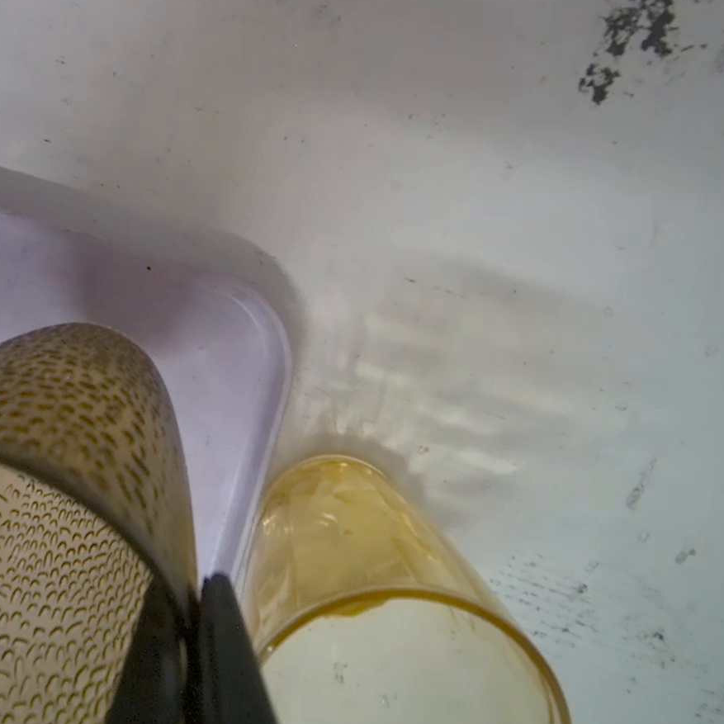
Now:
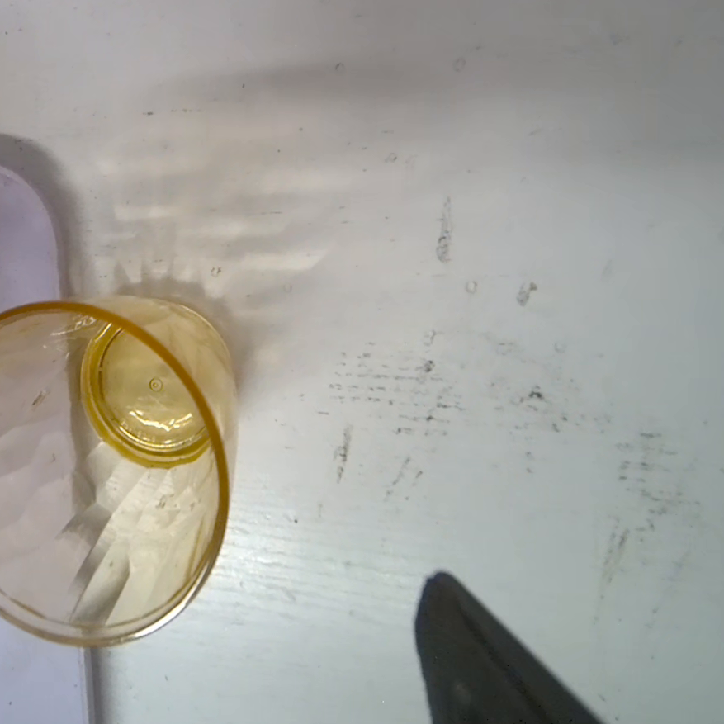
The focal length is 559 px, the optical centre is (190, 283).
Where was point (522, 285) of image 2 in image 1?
[684, 547]
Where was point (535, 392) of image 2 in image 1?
[658, 633]
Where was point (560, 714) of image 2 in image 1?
on the gripper
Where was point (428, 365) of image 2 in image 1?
[582, 588]
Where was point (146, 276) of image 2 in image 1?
[351, 431]
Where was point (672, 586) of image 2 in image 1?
out of view
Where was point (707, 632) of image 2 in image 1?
out of view
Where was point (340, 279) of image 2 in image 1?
[535, 494]
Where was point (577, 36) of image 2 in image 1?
out of view
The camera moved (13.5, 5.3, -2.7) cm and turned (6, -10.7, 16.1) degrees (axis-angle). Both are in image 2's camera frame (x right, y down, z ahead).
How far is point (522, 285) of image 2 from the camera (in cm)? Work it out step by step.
Same point in image 1: (684, 547)
Lens distortion: small, but non-square pixels can throw off triangulation
Estimated depth ~ 19.3 cm
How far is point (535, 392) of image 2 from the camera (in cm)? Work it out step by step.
Same point in image 1: (658, 633)
Lens distortion: small, but non-square pixels can throw off triangulation
Estimated depth ~ 19.5 cm
